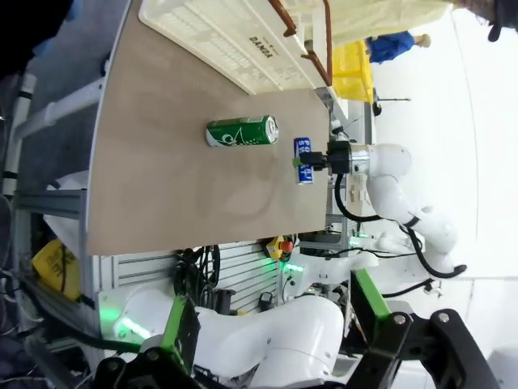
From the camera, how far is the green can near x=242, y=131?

51.4 cm

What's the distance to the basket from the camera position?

45.3 cm

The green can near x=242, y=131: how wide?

5.0 cm

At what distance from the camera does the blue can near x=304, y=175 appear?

83.1 cm

